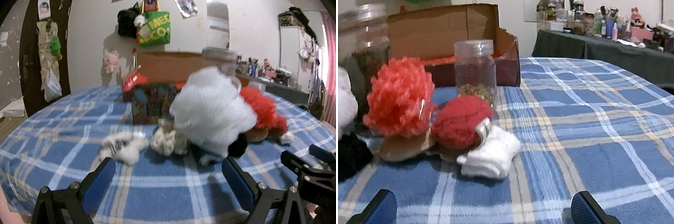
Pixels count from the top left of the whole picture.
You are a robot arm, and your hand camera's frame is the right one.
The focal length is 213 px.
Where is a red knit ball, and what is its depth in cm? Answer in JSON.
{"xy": [460, 127], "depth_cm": 13.4}
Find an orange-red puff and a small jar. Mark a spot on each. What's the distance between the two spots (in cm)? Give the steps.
Orange-red puff: at (400, 98), depth ≈ 12.6 cm
Small jar: at (474, 68), depth ≈ 20.1 cm
Offset across the image ≈ 6.0 cm
Depth offset = 20.1 − 12.6 = 7.5 cm
Total distance = √(offset across the image² + depth offset²) = √(6.0² + 7.5²) = 9.6 cm
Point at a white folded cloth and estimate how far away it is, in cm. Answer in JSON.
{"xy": [489, 154], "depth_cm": 13.2}
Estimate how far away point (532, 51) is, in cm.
139.1
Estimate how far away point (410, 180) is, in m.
0.140
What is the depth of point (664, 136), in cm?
16.1
